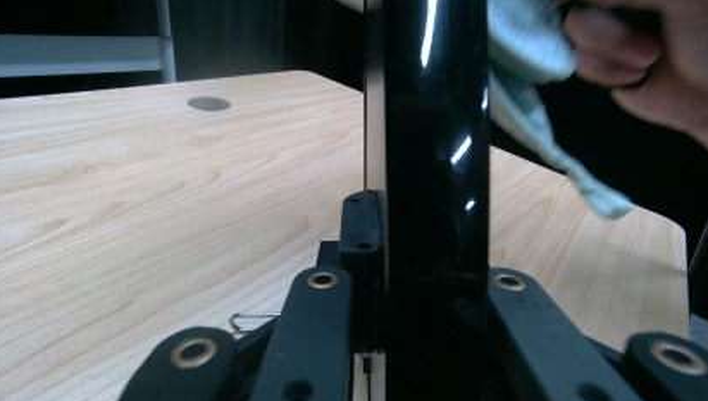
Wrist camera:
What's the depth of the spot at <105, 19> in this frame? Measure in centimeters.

151.5cm

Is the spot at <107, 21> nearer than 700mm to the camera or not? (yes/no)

No

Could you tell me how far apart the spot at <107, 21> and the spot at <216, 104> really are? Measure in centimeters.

146.9cm

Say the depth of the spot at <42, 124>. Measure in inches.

13.7in

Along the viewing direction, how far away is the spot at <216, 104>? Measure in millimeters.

470mm

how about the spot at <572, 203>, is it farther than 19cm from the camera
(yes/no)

Yes

